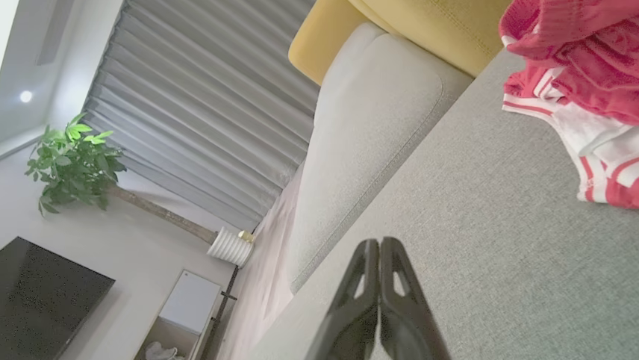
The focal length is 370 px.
[request] Camera distance of the plant? Answer in m. Leave out the unit.
[reply] 3.39
